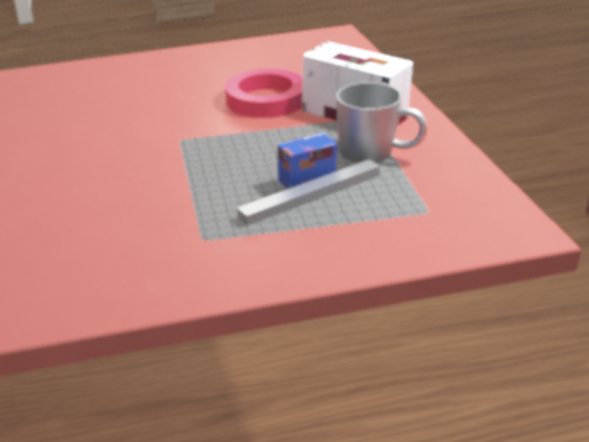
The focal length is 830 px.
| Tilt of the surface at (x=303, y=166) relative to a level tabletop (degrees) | 90 |
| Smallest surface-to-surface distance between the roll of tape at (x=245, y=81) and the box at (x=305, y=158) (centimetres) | 15 |
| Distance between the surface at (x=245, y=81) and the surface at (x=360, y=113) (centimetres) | 26 |
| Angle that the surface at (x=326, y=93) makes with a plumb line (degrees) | 0 |
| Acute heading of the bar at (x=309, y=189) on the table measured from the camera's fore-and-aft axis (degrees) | 55 |
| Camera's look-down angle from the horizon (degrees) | 32 |
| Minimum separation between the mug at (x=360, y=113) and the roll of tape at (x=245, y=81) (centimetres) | 11 |
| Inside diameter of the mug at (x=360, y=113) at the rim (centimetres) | 7 |
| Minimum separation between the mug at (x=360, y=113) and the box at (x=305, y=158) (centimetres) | 3 |
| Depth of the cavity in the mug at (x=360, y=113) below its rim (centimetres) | 7 |
